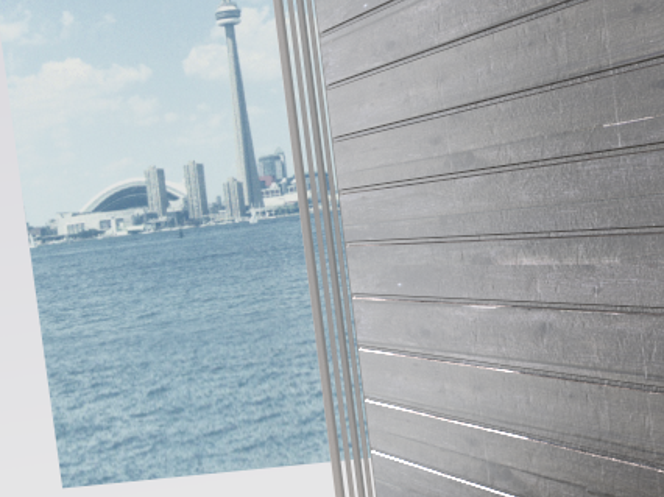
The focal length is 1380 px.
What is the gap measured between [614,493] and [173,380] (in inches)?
1257

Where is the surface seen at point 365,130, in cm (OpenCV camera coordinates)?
(8, -27, 314)

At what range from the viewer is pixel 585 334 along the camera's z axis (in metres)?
2.33

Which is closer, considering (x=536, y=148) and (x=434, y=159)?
(x=536, y=148)

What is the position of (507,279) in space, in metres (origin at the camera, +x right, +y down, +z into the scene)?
(0.33, 0.06, 2.58)

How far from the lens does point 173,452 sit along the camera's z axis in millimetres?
33919

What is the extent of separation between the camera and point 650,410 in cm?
217

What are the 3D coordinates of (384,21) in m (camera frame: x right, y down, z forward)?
(0.11, -0.49, 2.96)

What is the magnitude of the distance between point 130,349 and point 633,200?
1275 inches

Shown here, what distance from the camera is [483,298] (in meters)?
2.68

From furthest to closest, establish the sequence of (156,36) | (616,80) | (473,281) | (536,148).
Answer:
(156,36), (473,281), (536,148), (616,80)

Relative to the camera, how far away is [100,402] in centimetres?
3414

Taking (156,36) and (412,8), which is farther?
(156,36)

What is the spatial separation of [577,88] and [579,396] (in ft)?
1.76

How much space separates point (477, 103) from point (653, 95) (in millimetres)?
594

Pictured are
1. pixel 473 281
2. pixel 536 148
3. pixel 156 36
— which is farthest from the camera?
pixel 156 36

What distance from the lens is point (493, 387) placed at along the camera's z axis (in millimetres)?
2689

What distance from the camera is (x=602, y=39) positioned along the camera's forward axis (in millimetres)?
2168

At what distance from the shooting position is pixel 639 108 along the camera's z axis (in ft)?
6.87

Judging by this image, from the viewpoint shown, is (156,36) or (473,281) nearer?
(473,281)

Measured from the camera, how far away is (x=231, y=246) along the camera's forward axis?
33414 mm

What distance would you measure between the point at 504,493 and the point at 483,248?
0.49 meters

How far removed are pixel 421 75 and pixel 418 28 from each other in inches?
3.7
